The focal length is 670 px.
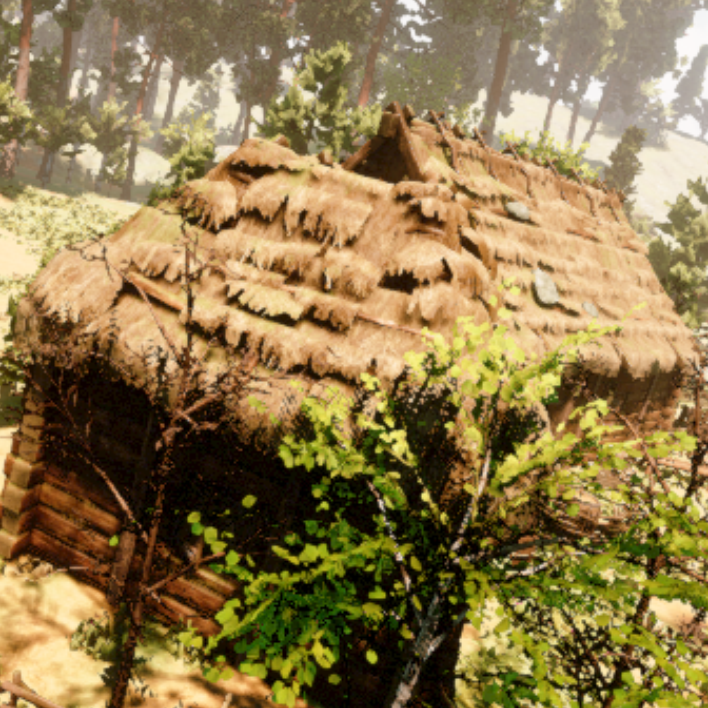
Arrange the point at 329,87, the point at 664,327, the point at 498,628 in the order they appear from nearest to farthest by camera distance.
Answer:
1. the point at 498,628
2. the point at 664,327
3. the point at 329,87

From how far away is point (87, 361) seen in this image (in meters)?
8.16

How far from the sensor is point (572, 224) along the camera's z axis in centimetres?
2067

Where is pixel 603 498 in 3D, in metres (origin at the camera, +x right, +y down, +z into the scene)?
(6.24, 3.55, 18.64)

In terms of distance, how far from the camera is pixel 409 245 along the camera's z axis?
8.79 meters

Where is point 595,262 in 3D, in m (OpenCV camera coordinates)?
(6.81, -2.76, 20.15)

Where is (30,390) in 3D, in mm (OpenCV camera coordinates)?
(-4449, 485, 8884)

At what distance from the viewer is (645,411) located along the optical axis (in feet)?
75.1

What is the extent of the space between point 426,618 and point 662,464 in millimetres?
17186

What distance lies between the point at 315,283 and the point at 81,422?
12.6 ft

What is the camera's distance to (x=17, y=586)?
9.14 metres

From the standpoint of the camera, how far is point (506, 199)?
705 inches

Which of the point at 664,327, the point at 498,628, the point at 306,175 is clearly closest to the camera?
the point at 498,628

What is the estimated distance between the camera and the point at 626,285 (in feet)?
71.3

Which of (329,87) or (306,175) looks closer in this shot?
(306,175)

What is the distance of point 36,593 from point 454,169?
12.6 metres

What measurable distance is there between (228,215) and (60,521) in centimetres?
498

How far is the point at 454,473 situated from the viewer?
24.3 feet

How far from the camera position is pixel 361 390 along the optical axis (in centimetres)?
777

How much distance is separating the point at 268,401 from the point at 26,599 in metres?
4.57

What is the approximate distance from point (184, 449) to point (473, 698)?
5.21m

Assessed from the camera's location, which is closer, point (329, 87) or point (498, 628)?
point (498, 628)

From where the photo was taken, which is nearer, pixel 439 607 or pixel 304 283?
pixel 439 607
